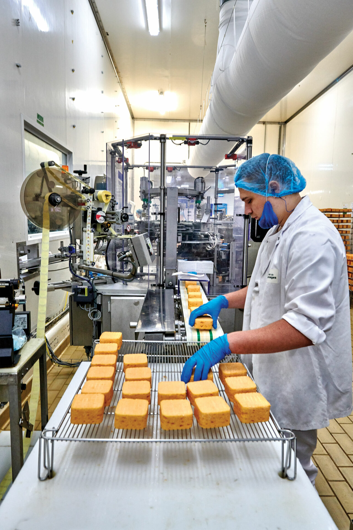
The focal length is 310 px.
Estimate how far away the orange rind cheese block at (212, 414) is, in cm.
84.6
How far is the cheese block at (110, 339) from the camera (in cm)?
132.6
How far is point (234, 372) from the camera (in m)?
1.110
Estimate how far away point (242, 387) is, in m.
0.995
